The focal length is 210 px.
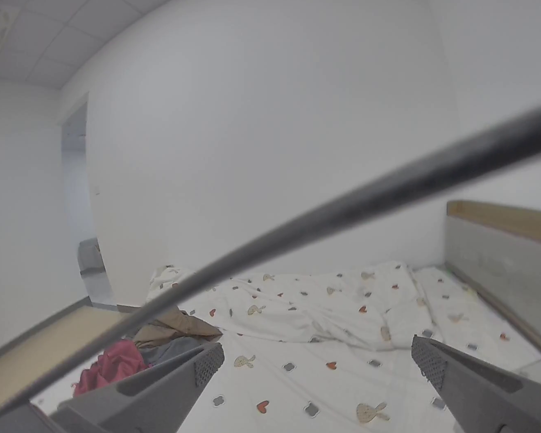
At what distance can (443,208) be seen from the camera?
101.0 centimetres

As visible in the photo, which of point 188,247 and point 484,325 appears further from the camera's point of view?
point 188,247

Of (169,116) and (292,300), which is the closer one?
(292,300)

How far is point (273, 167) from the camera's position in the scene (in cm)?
128.9

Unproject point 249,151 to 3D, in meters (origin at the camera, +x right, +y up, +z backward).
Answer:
(-0.139, 0.401, -1.324)

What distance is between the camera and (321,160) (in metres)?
1.200

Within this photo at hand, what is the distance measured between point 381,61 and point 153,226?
1.964 meters

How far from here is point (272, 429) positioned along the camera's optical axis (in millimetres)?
380

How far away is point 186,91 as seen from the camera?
1.406 m

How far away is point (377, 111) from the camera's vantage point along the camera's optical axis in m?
1.070

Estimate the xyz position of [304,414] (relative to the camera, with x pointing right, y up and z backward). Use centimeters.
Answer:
(6.1, -50.3, -40.5)

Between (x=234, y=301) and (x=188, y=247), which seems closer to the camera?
(x=234, y=301)

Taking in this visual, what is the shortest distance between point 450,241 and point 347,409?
1098 millimetres

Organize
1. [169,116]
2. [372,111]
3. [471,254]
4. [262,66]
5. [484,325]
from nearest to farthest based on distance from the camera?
[484,325] → [471,254] → [372,111] → [262,66] → [169,116]

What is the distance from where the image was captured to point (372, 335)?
583 mm

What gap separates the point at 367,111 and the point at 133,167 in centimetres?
177.4

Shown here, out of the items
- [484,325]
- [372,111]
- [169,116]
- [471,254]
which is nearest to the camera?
[484,325]

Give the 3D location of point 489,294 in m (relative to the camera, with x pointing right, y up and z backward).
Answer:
(0.938, -0.327, -0.571)

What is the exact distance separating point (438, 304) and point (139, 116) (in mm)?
2318

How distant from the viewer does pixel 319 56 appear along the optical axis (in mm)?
1121

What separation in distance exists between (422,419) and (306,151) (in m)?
1.280

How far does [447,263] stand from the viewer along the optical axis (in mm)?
993

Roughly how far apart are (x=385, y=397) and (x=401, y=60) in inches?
64.49
